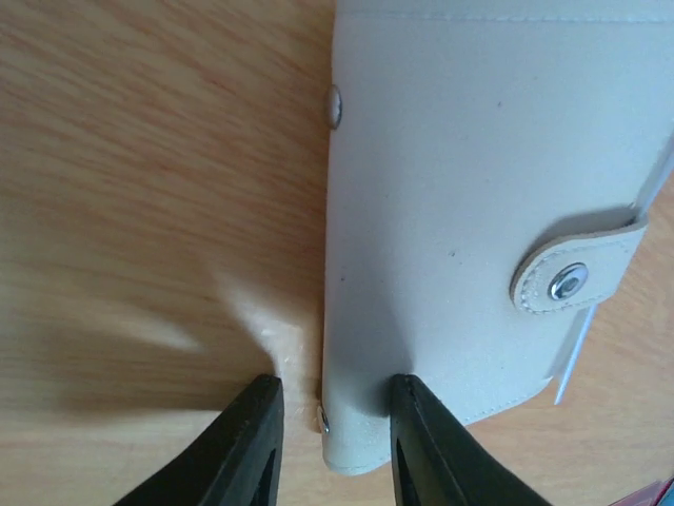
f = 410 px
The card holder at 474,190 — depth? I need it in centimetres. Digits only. 7.9
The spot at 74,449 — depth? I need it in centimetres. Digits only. 8.2
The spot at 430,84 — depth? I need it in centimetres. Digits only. 6.6
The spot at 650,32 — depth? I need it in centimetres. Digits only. 7.9
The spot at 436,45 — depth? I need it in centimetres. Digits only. 6.4
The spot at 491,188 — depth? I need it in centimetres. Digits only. 8.0
